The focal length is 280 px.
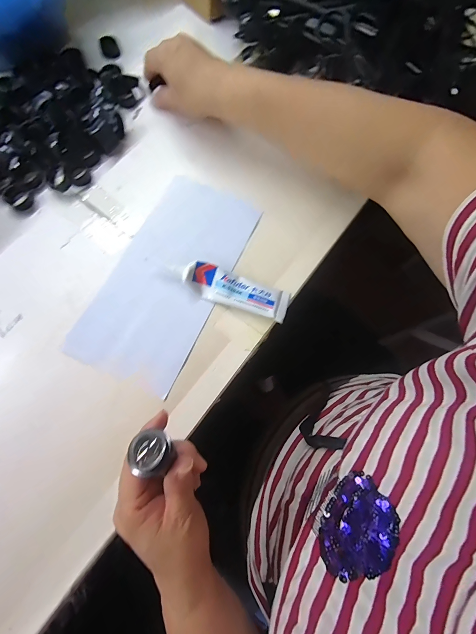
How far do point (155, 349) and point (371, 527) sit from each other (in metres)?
0.236

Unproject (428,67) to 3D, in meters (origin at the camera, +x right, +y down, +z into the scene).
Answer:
(0.239, -0.312, 0.352)

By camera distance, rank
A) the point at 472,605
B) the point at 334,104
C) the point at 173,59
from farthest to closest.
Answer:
the point at 173,59
the point at 334,104
the point at 472,605

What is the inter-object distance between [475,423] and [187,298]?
25.6cm

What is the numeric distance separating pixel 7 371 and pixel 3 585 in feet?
0.577

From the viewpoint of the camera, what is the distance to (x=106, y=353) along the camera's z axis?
0.278 meters

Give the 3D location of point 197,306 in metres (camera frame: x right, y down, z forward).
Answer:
(-0.043, -0.011, 0.295)

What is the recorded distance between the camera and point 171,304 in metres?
0.297

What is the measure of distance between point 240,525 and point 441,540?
0.907ft

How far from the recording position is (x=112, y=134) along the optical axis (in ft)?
1.157

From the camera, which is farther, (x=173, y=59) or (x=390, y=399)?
(x=173, y=59)

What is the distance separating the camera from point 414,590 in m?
0.177

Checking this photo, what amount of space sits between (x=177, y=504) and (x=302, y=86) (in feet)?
1.201

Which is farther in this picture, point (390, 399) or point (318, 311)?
point (318, 311)

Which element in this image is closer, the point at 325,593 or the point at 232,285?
the point at 325,593

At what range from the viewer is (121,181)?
1.109 feet

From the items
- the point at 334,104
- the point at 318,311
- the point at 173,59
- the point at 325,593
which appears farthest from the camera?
the point at 318,311

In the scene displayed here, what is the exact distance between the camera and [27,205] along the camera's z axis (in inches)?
12.69

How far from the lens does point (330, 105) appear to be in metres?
0.257

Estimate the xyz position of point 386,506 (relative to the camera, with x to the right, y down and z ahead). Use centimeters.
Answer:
(11.4, 14.5, 21.5)

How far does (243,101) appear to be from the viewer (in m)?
0.288

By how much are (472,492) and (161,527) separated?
20.7cm

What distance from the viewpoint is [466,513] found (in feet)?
0.582
